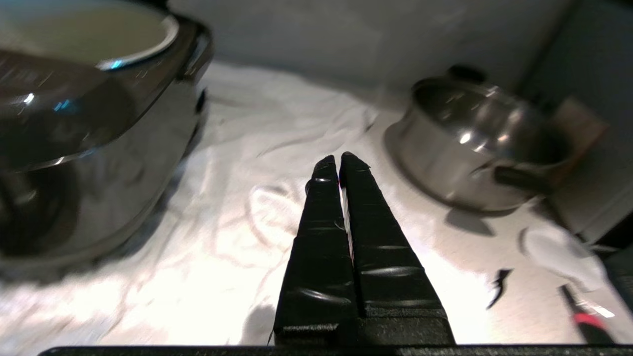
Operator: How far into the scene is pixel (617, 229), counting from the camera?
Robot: around 16.9 inches
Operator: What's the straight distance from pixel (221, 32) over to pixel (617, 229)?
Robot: around 29.0 inches
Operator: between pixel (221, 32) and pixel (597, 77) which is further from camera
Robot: pixel (221, 32)
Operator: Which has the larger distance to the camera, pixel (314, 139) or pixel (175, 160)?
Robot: pixel (314, 139)
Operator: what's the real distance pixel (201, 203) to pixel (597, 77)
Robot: around 24.4 inches
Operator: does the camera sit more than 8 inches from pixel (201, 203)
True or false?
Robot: true
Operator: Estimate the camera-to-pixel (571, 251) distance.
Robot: around 18.9 inches
